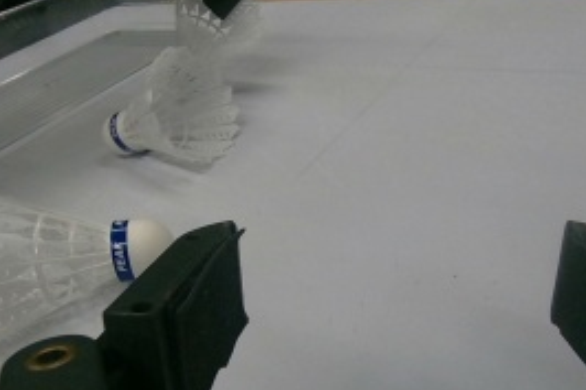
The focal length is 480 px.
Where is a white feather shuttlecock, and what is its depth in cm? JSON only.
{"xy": [208, 34], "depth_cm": 31.1}
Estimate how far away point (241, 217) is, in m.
0.225
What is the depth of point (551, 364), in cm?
14.2
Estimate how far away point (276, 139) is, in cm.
27.6
